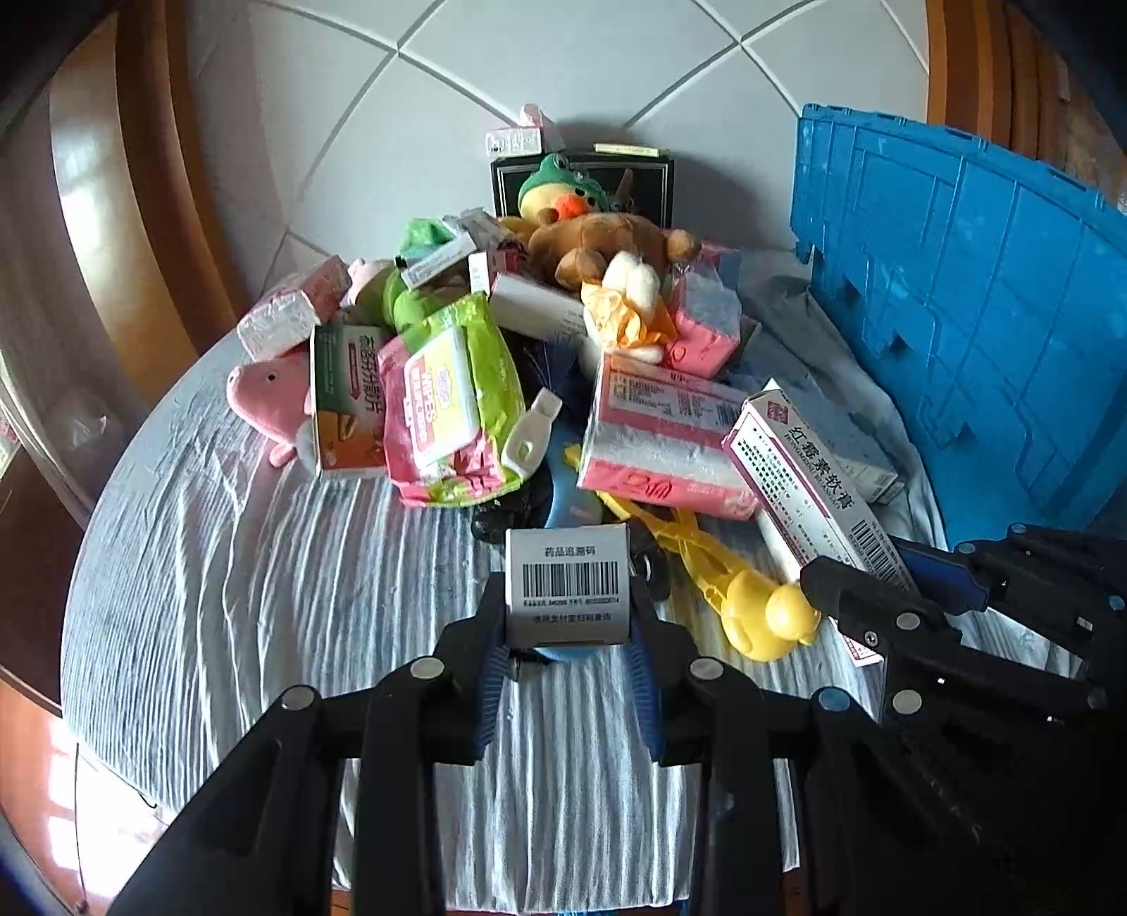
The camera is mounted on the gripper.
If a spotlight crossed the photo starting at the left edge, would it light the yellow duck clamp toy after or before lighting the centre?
After.
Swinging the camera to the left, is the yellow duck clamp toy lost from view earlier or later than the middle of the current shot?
Earlier.
